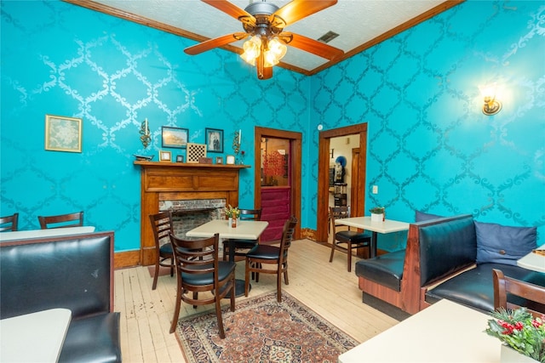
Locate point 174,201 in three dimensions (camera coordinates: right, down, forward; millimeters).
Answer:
(-1524, 303, 3824)

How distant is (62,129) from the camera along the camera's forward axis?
3221mm

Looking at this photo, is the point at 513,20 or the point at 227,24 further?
the point at 227,24

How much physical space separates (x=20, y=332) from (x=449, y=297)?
2666 mm

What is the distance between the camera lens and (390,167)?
387 centimetres

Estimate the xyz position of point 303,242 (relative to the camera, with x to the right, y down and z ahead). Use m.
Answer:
(0.65, 1.28, 5.14)

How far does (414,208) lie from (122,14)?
5.01 m

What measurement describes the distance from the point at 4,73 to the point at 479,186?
19.0 feet

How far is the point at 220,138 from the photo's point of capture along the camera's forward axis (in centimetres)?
436

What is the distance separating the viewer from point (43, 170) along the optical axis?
3146 mm

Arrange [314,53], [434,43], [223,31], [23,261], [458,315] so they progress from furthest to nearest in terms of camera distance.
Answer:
[223,31], [434,43], [314,53], [23,261], [458,315]

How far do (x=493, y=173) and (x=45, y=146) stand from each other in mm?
5428

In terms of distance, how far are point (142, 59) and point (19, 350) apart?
3876 millimetres

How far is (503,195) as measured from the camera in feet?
8.96

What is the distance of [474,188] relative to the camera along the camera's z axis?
9.70ft

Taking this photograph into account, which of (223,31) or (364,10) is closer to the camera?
(364,10)

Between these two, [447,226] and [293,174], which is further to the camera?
[293,174]

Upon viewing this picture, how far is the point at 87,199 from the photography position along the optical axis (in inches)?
134

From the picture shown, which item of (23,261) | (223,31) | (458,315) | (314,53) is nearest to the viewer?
(458,315)

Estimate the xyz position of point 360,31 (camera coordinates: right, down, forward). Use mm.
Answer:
(1375, -2352, 3852)

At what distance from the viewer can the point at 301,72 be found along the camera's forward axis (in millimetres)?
5277

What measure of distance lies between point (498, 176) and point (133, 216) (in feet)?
15.6

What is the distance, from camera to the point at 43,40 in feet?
10.2
